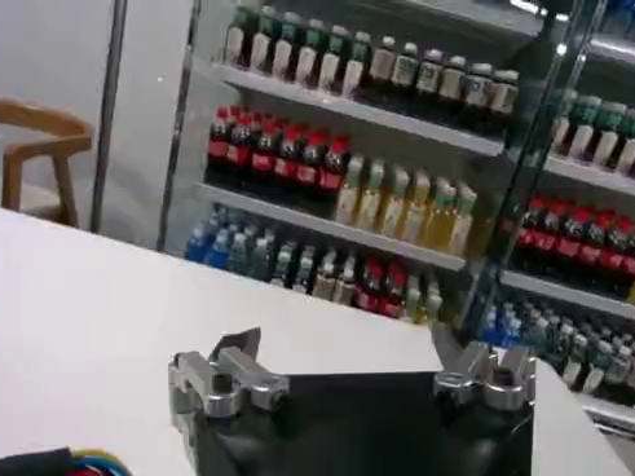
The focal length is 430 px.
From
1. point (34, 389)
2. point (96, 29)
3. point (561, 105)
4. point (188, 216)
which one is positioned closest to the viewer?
point (34, 389)

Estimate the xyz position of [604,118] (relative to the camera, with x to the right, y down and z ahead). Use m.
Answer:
(0.827, -0.344, 1.189)

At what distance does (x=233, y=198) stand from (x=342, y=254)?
0.438m

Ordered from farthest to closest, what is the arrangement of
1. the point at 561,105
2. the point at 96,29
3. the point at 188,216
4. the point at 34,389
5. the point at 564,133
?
1. the point at 96,29
2. the point at 188,216
3. the point at 564,133
4. the point at 561,105
5. the point at 34,389

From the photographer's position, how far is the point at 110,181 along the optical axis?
204.7 cm

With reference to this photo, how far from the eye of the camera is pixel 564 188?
1505mm

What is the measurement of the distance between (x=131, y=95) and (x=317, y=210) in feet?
3.726

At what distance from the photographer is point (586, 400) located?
130.9 cm

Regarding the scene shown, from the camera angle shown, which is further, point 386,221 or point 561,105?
point 386,221

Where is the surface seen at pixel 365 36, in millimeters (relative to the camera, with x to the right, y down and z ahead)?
(140, -581, 1241)

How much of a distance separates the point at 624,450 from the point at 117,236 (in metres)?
2.213

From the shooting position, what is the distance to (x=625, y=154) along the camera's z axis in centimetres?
120.3

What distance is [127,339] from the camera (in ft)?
1.393

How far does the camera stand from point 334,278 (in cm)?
138.4

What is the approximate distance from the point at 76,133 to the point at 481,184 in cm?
149.2

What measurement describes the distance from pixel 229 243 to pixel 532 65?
105.2 centimetres

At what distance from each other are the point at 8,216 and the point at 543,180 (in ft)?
5.065

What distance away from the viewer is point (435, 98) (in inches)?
49.34

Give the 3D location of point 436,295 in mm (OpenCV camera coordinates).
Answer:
(394, 190, 1395)

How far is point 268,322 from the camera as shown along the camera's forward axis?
0.522 metres

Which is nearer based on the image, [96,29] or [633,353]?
[633,353]

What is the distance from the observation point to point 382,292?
1362 mm

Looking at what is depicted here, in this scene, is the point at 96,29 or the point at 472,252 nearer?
the point at 472,252
